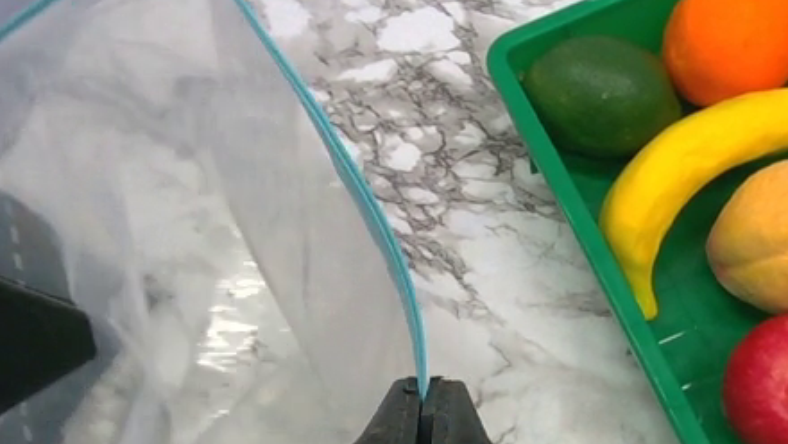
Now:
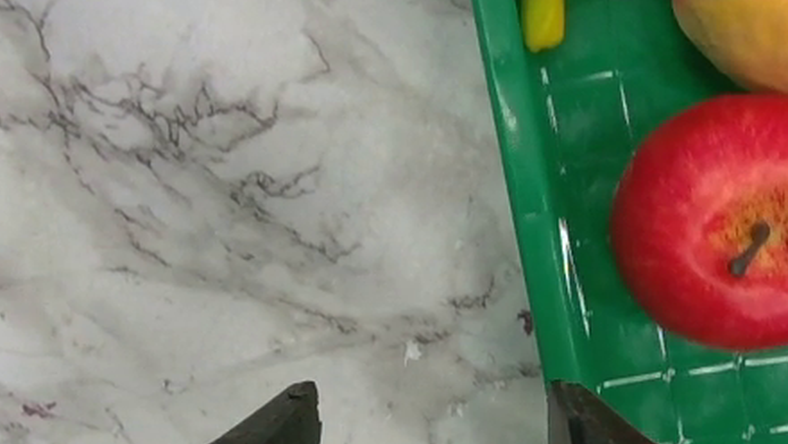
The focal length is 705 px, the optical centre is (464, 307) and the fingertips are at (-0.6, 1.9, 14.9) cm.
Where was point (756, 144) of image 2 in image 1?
out of view
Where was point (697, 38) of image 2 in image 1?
[740, 293]
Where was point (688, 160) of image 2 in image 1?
[762, 354]
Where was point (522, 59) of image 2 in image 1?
[647, 322]
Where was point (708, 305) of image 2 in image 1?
out of view
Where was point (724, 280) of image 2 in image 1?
out of view
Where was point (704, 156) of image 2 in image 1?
[770, 350]
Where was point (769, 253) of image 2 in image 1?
out of view
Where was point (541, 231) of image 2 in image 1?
[687, 416]
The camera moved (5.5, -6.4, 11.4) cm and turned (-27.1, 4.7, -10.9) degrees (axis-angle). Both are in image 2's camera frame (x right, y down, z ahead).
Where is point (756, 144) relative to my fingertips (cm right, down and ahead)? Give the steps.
In image 1: out of view, so can't triangulate
Depth: about 18.3 cm
Right of the camera = (x - centre x) * depth / focal length = (756 - 464) * 18.3 / 705 = 7.6 cm
Down from the camera = (y - centre y) * depth / focal length = (144 - 307) * 18.3 / 705 = -4.2 cm
Offset = (right, down, depth) - fingertips = (7.6, -4.2, 18.3) - (-0.6, 1.9, 14.9) = (8.2, -6.1, 3.4) cm
Between the fingers? no
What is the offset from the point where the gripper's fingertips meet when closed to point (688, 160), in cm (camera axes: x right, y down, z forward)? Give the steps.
In image 1: (762, 354)
Lens distortion: small
With the camera's turn undone = (762, 354) rotated by (27.1, -4.7, 10.9) degrees = (730, 65)
Disparity in y = 65 - 160 = -95 px
Pixels from centre = 65 - 307 = -242 px
Depth = (focal length * move down - pixels from centre * move ahead) / disparity = (705 * (-6.4) - (-242) * 11.4) / (-95) = (-4512 - (-2758.8)) / (-95) = -1753.2 / (-95) = 18.5 cm
Right of the camera = (x - centre x) * depth / focal length = (688 - 464) * 18.5 / 705 = 5.9 cm
Down from the camera = (y - centre y) * depth / focal length = (160 - 307) * 18.5 / 705 = -3.9 cm
Offset = (right, down, depth) - fingertips = (5.9, -3.9, 18.5) - (-0.6, 1.9, 14.9) = (6.5, -5.8, 3.6) cm
Between the fingers? no
